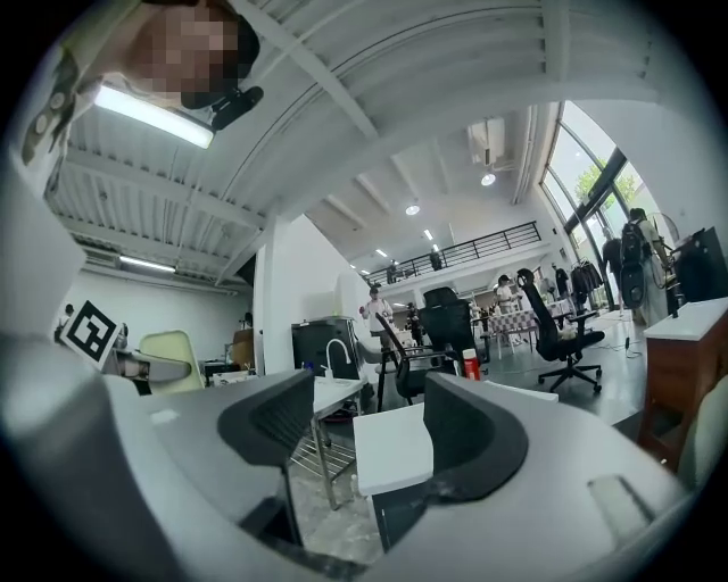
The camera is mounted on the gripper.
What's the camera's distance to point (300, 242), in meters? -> 3.185 meters
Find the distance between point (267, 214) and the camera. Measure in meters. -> 2.111 meters
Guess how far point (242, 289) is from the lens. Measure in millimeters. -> 4073 millimeters
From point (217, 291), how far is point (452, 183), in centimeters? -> 829.7 centimeters
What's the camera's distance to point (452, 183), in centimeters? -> 542.4 centimeters
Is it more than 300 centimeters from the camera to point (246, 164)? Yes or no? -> no
